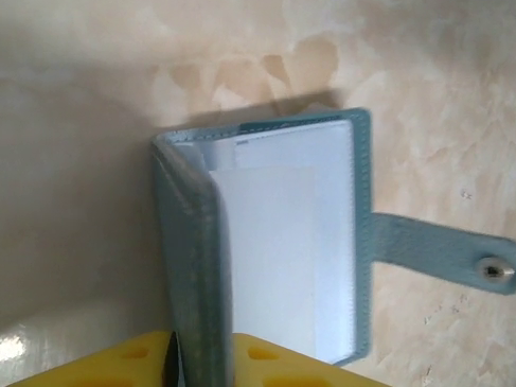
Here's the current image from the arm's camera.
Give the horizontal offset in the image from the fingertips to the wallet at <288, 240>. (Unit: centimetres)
3.1 centimetres right

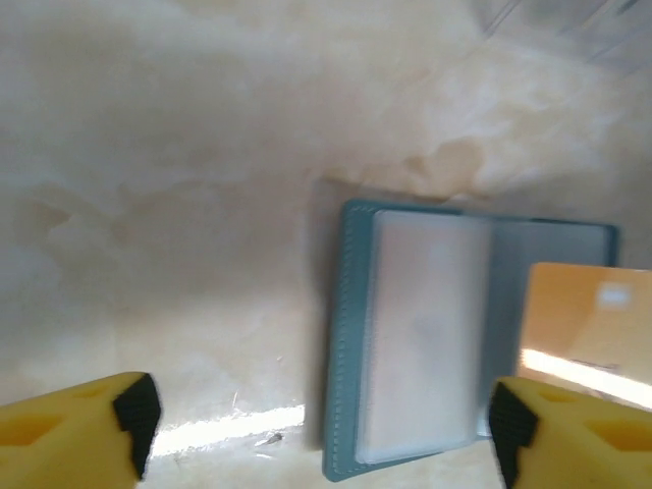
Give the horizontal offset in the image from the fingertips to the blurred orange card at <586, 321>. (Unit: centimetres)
9.4 centimetres right

